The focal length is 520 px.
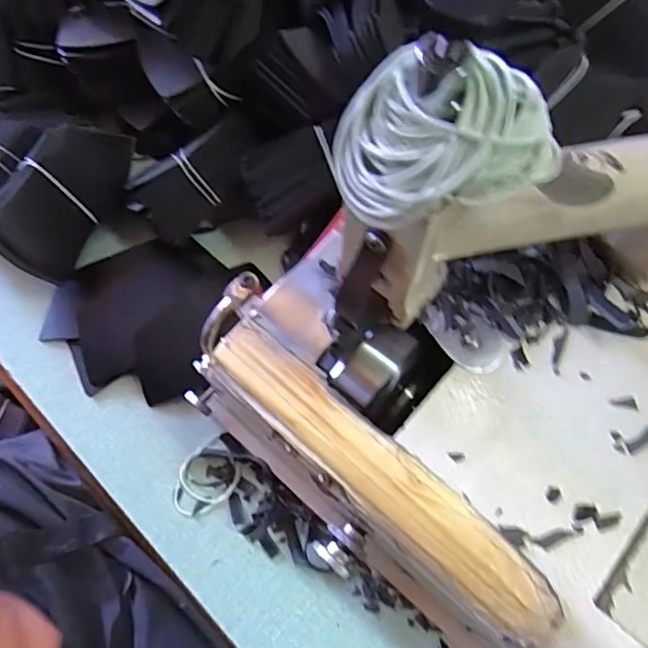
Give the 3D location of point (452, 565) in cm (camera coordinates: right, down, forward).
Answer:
(7.1, 13.3, 28.8)

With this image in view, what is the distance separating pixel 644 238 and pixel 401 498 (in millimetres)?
216

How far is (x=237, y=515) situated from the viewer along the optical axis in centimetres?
42.5

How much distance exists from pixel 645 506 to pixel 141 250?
44.3 cm

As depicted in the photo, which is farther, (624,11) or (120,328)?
(120,328)

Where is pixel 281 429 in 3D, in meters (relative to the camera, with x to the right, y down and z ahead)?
(-0.026, 0.065, 0.322)

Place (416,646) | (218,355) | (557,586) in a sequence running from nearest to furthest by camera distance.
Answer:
(557,586) → (218,355) → (416,646)

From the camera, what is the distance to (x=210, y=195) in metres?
0.47

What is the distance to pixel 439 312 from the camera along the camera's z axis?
13.17 inches

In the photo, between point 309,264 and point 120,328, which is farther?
point 120,328

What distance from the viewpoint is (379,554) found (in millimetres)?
397

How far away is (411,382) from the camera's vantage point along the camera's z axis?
346 mm

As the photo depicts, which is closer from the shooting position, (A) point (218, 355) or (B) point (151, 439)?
(A) point (218, 355)

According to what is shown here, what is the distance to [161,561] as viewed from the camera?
0.42 meters

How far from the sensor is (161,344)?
1.553ft

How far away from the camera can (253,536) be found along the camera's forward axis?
0.42 metres

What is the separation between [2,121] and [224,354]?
1.130ft

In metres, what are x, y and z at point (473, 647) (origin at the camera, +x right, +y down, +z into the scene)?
(0.109, 0.237, 0.383)

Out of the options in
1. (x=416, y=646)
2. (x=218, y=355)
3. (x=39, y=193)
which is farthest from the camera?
(x=39, y=193)

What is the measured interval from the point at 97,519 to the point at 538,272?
15.32 inches

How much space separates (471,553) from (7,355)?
43.3 cm

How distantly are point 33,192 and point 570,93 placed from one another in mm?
419

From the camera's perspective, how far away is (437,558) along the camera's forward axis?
292 millimetres
